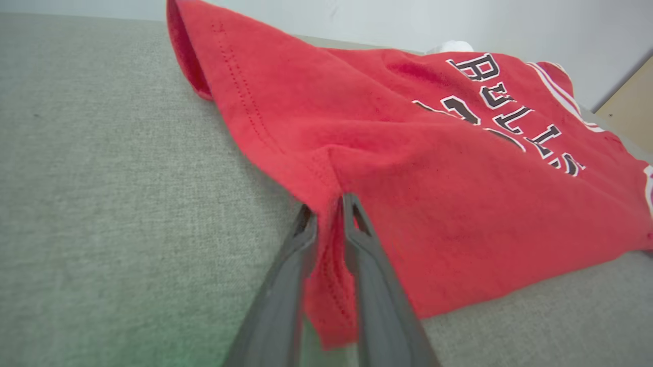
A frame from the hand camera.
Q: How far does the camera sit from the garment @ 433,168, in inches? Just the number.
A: 5
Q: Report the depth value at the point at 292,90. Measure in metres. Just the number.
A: 0.13
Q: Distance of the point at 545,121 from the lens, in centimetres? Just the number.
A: 23
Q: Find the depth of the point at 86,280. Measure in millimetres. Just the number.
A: 78
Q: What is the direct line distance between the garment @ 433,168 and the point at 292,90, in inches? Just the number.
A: 3
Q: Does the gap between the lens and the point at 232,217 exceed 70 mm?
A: Yes.
